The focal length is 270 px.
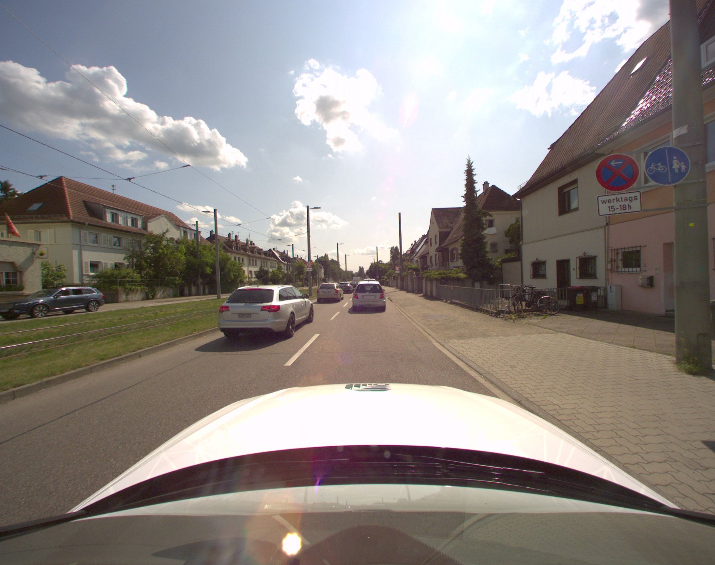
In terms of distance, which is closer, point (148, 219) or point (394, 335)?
point (394, 335)

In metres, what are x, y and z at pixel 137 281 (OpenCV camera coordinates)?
(-23.85, -0.07, 30.10)

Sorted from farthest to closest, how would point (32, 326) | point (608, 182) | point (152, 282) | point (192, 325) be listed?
point (152, 282)
point (32, 326)
point (192, 325)
point (608, 182)

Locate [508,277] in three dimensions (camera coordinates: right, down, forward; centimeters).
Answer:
(1036, -31, 1838)

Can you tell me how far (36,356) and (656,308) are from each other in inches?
655

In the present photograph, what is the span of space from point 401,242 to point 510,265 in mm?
21534

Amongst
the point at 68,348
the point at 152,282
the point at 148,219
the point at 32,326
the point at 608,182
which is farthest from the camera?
the point at 148,219

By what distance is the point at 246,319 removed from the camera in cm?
657

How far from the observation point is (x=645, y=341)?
5517 millimetres

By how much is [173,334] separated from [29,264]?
2360 cm

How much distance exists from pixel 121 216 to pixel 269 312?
3907 centimetres

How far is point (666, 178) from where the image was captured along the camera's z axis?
3.97 meters

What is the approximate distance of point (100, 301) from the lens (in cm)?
2011

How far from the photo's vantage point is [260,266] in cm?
6900

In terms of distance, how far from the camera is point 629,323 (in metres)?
7.22

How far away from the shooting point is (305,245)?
85.8 ft

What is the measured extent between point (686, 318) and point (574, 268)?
29.9ft

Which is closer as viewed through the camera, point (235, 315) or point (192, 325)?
point (235, 315)

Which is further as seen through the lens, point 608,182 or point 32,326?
point 32,326

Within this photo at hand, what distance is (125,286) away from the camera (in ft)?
94.1

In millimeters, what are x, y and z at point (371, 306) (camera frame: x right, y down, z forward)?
(742, 1184, 13547)

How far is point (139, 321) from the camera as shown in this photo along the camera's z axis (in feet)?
38.5

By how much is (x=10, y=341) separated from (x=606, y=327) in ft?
53.8
